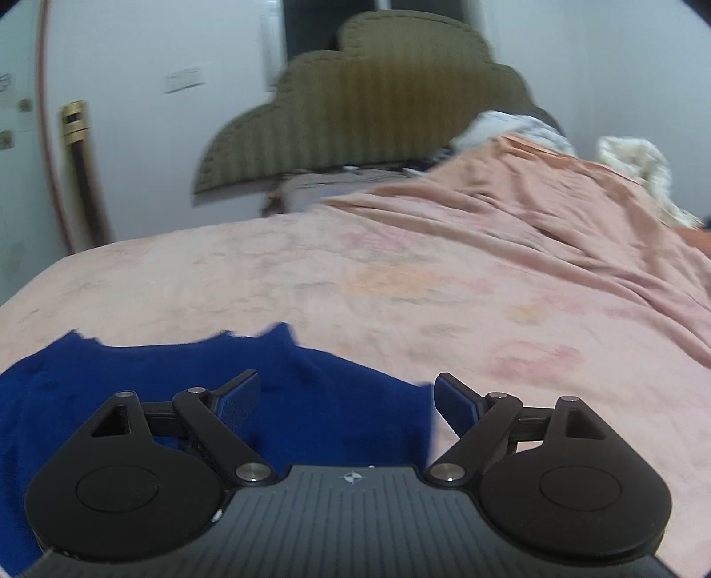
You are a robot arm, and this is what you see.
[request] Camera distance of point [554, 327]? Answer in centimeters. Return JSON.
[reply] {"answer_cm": 24.5}
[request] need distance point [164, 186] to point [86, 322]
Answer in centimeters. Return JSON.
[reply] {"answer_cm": 111.4}
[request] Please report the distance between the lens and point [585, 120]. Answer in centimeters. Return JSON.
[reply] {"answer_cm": 154.5}
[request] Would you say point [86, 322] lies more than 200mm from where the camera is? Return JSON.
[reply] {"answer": true}
